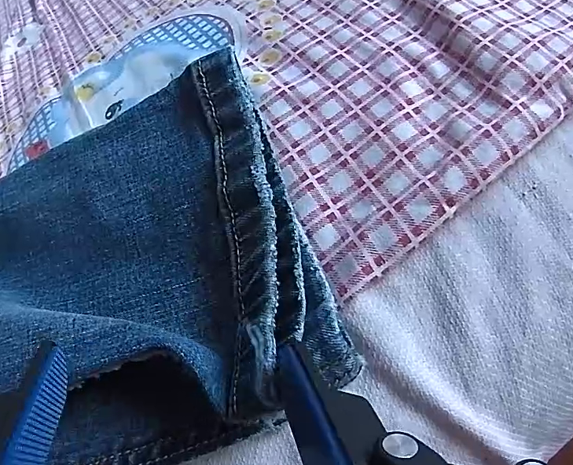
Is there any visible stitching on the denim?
Yes, a line of stitching runs along the hem of the denim.

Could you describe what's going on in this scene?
A pair of blue jeans lies folded with its hems showing, and the dark and blue jaws of a gripper reach in from the bottom edge. Underneath is a printed fabric with a red and white check and a cartoon-like design, next to a plain whitish cloth.

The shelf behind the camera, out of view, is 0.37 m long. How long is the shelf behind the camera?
The shelf behind the camera is 0.37 m long.

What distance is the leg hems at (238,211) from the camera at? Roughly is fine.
17 centimeters

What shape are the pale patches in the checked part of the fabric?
They are roughly square, tilted like diamonds in this view.

